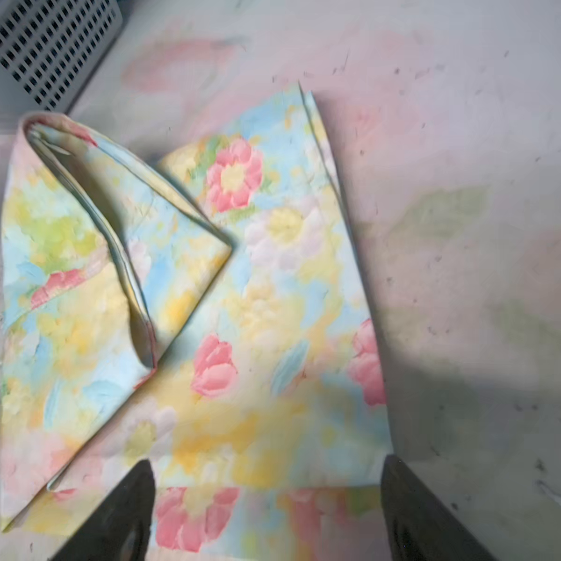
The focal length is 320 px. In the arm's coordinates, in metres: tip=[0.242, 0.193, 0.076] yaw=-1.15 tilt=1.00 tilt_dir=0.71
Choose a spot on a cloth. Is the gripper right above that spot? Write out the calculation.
Cloth: pixel (256, 421)
Spot straight below the gripper: (307, 469)
Gap right in the picture ≈ -0.025 m
Gap up in the picture ≈ 0.019 m
Picture right, in the arm's axes = (cos(yaw), sin(yaw)) = (cos(-1.15), sin(-1.15)) = (0.408, -0.913)
Picture up, in the arm's axes = (-sin(yaw), cos(yaw)) = (0.913, 0.408)
Move = gap right · picture right + gap up · picture up = -0.025 · (0.408, -0.913) + 0.019 · (0.913, 0.408) = (0.007, 0.031) m
Target = tip + move = (0.242, 0.193) + (0.007, 0.031) = (0.249, 0.224) m
Distance to move = √(0.007² + 0.031²) = 0.032 m
Lined up (within 0.02 m)? 0.032 ≥ 0.02, so no
